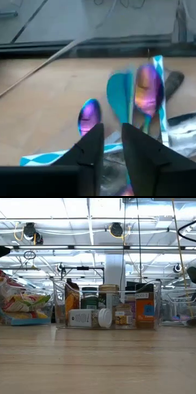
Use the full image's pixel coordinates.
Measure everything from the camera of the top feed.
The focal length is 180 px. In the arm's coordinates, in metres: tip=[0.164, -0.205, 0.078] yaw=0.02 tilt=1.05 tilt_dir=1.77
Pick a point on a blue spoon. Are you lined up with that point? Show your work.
Blue spoon: at (118, 98)
Spot straight below the gripper: (131, 168)
Error right in the image ≈ 0.000 m
Error up in the image ≈ 0.056 m
Image right, in the arm's axes = (cos(yaw), sin(yaw)) = (cos(0.02), sin(0.02)) = (1.000, 0.020)
Image up, in the arm's axes = (-sin(yaw), cos(yaw)) = (-0.020, 1.000)
Move = error right · image right + error up · image up = 0.000 · (1.000, 0.020) + 0.056 · (-0.020, 1.000) = (-0.001, 0.056) m
New position = tip + move = (0.164, -0.205) + (-0.001, 0.056) = (0.163, -0.149) m
Distance to move = √((-0.001)² + 0.056²) = 0.056 m
Lined up (within 0.02 m)? 0.056 ≥ 0.02, so no
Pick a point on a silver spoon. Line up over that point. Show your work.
Silver spoon: at (195, 128)
Spot straight below the gripper: (131, 168)
Error right in the image ≈ 0.068 m
Error up in the image ≈ 0.031 m
Image right, in the arm's axes = (cos(yaw), sin(yaw)) = (cos(0.02), sin(0.02)) = (1.000, 0.020)
Image up, in the arm's axes = (-sin(yaw), cos(yaw)) = (-0.020, 1.000)
Move = error right · image right + error up · image up = 0.068 · (1.000, 0.020) + 0.031 · (-0.020, 1.000) = (0.067, 0.032) m
New position = tip + move = (0.164, -0.205) + (0.067, 0.032) = (0.231, -0.173) m
Distance to move = √(0.067² + 0.032²) = 0.074 m
Lined up to begin with (within 0.02 m)? 0.074 ≥ 0.02, so no
